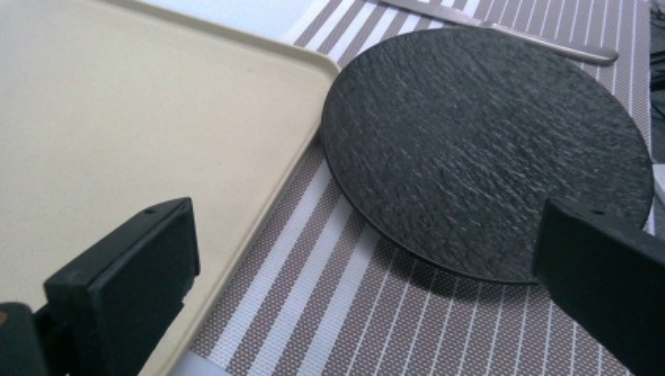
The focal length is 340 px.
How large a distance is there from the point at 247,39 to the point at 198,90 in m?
0.06

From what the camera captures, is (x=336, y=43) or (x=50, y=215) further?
(x=336, y=43)

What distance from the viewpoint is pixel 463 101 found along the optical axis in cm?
25.2

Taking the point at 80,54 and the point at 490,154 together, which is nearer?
the point at 490,154

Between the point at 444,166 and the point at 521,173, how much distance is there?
49 millimetres

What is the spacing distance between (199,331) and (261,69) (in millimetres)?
205

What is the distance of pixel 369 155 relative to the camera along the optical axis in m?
0.22

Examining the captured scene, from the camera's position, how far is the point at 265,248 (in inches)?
8.18

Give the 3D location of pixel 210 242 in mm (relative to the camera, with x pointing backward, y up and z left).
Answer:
(-208, -33, 74)

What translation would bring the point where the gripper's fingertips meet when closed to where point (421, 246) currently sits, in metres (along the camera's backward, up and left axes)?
(-0.072, -0.025, -0.039)

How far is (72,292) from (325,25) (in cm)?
31.3

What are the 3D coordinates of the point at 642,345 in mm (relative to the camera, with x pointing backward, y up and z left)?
(-64, -30, -58)

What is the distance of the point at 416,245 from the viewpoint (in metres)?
0.18

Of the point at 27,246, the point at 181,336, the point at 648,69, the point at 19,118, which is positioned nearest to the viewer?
the point at 181,336

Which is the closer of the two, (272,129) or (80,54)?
(272,129)

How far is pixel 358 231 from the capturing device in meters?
0.21

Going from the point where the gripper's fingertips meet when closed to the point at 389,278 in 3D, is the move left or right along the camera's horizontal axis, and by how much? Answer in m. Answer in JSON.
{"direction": "right", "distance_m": 0.025}

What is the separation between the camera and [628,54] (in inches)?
11.74

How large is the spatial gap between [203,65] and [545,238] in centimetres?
28.5

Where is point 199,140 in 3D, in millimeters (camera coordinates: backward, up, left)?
(-247, 34, 96)

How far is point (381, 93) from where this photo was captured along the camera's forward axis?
252 mm

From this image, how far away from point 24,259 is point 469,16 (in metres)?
0.40

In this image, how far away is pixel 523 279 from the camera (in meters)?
0.18

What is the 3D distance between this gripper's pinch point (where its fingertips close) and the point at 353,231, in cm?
10.3

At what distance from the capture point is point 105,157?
0.786 ft

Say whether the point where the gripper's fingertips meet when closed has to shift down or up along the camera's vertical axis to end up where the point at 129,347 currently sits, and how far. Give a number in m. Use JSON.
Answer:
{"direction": "down", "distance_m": 0.024}

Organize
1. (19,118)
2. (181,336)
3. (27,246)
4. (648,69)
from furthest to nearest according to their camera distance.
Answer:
1. (648,69)
2. (19,118)
3. (27,246)
4. (181,336)
